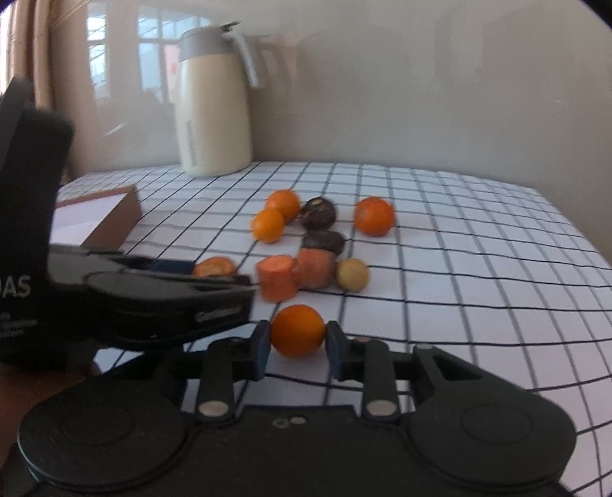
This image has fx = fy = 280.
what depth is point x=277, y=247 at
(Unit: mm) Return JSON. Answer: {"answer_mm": 275}
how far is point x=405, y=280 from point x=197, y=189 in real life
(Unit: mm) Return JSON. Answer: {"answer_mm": 343}
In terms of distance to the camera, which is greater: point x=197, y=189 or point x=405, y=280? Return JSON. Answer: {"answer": "point x=197, y=189"}
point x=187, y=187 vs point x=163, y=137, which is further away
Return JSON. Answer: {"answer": "point x=163, y=137"}
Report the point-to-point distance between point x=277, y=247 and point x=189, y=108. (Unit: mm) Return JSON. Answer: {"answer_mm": 311}
